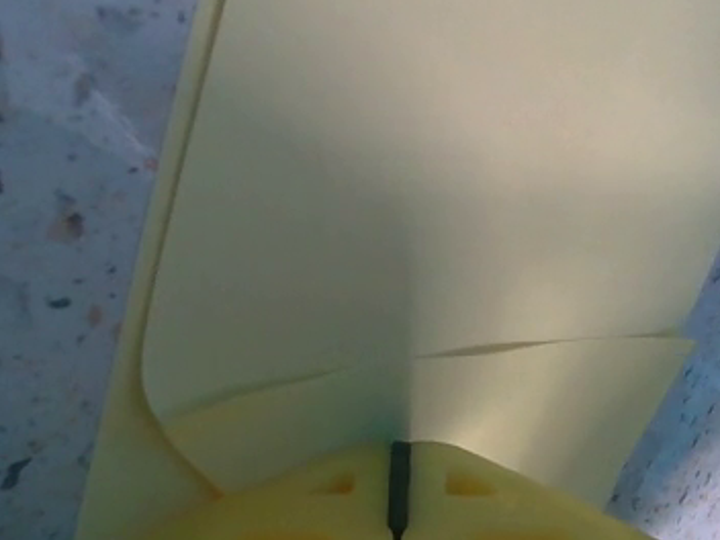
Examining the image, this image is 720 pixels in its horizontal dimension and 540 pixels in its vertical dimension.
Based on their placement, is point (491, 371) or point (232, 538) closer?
point (232, 538)

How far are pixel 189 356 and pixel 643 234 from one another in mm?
70

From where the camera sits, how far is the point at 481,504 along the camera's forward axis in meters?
0.077

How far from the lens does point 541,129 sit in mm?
88

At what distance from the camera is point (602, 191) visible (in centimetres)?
10.1

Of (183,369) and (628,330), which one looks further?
(628,330)

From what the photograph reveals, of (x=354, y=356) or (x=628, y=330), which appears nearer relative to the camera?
(x=354, y=356)

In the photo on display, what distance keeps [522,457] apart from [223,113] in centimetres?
7.5

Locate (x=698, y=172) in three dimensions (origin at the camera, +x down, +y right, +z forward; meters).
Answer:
(-0.014, 0.050, 0.115)

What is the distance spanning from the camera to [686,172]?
0.113 m

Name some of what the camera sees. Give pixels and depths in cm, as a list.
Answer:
- sheet (553,70): 8.5 cm

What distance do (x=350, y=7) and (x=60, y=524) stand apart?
50 mm

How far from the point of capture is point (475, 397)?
0.336 ft

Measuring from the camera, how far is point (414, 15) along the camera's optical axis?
0.070 meters

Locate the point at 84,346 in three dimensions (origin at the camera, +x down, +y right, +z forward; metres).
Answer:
(0.006, -0.022, 0.064)

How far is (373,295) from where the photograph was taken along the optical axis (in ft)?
0.270

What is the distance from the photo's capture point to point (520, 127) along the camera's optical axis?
85mm

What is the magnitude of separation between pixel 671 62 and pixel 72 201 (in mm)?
77
